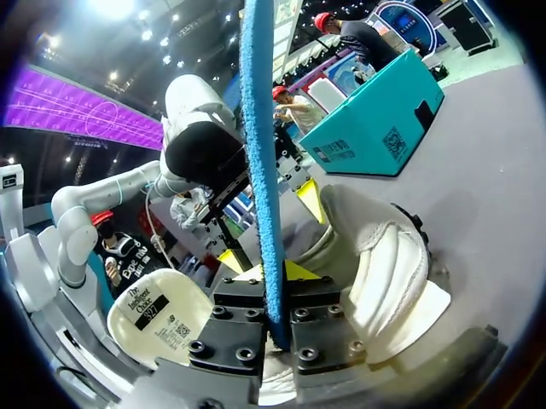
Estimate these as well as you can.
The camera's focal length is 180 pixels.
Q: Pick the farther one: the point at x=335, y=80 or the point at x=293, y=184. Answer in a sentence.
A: Out of the point at x=335, y=80 and the point at x=293, y=184, the one further from the camera is the point at x=335, y=80.
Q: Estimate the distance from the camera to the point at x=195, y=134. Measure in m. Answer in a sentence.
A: The distance from the camera to the point at x=195, y=134 is 0.145 metres.
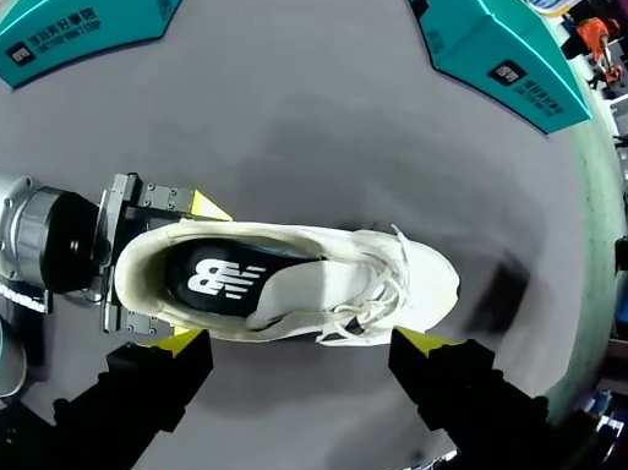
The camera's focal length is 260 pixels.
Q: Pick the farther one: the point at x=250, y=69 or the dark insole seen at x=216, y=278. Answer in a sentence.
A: Out of the point at x=250, y=69 and the dark insole seen at x=216, y=278, the one further from the camera is the point at x=250, y=69.
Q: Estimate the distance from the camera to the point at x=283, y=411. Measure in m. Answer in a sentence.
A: The distance from the camera to the point at x=283, y=411 is 0.231 metres.
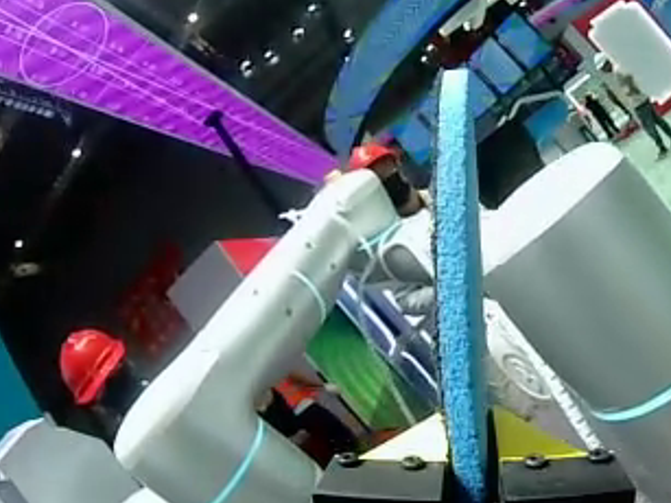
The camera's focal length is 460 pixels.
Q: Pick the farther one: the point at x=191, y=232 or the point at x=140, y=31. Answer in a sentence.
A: Out of the point at x=191, y=232 and the point at x=140, y=31, the one further from the camera is the point at x=191, y=232.
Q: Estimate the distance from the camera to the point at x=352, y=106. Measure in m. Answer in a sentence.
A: The distance from the camera to the point at x=352, y=106 is 8.385 metres.
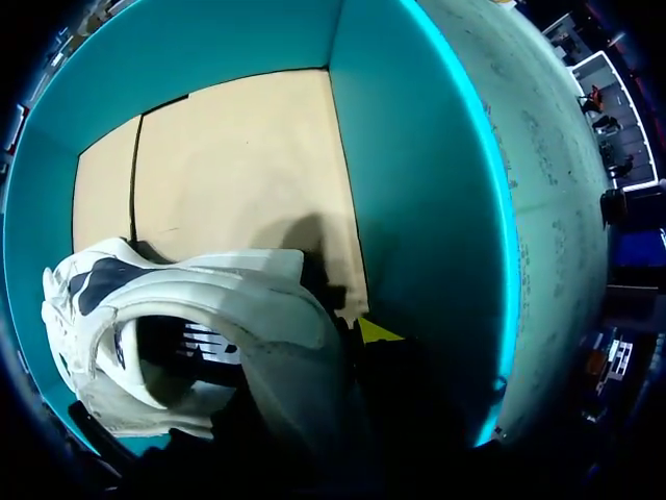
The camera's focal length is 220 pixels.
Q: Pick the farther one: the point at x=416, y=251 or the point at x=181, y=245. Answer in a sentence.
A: Out of the point at x=416, y=251 and the point at x=181, y=245, the one further from the camera is the point at x=181, y=245.
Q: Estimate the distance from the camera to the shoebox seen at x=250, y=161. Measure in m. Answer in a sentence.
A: The distance from the camera to the shoebox seen at x=250, y=161 is 0.163 metres.
